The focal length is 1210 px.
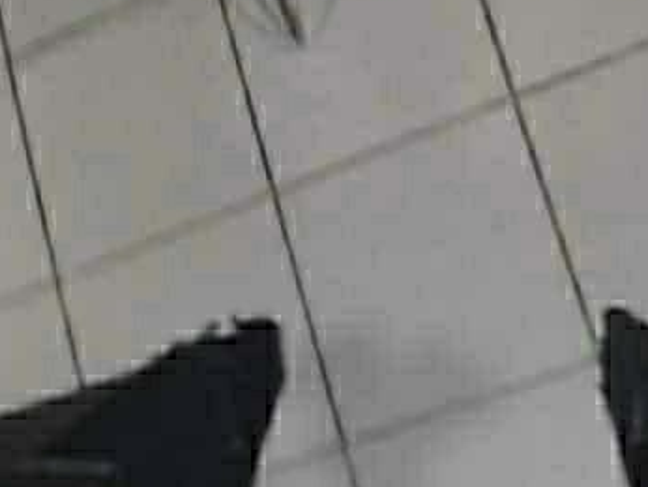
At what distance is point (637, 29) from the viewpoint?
1.18 meters

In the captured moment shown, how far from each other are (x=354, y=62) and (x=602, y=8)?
266 millimetres

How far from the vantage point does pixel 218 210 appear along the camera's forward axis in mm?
1330

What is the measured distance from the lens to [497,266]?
1.20 meters

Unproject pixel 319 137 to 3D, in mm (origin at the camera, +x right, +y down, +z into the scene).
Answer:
(-4, -112, 1299)

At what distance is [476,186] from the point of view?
48.03 inches

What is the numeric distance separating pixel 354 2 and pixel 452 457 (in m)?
0.49

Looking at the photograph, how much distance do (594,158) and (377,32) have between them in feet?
0.90

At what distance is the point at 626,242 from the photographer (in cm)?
114.9

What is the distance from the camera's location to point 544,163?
1196 millimetres

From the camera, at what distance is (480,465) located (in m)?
1.18

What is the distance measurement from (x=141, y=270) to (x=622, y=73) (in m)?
0.56

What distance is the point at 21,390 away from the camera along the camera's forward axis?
1.39 metres

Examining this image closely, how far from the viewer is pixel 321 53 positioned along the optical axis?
1310 mm

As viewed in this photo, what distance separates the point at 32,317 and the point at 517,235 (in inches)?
21.93

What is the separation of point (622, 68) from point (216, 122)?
0.45 m

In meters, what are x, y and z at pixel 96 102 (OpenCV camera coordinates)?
(-0.253, -0.159, 1.410)

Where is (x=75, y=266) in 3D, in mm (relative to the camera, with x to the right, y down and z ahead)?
(-271, 26, 1386)
